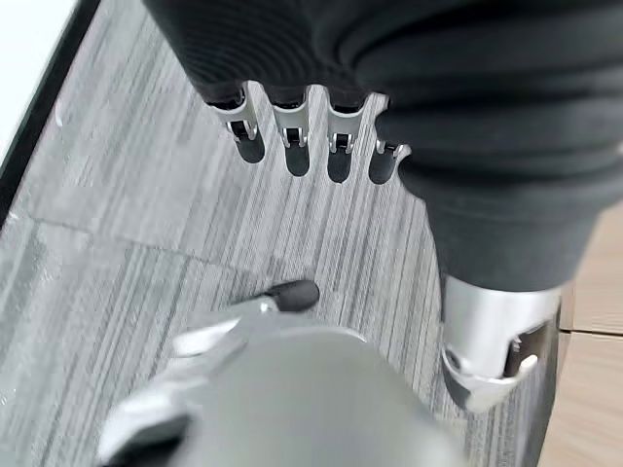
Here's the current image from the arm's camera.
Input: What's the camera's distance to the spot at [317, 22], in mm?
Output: About 63 millimetres.
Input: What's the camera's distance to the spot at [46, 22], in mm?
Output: About 554 millimetres.
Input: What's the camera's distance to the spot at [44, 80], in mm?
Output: About 580 millimetres.
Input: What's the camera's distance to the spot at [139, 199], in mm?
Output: About 598 millimetres.
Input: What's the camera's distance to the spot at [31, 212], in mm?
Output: About 561 millimetres.
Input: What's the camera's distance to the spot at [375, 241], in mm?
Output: About 665 millimetres.
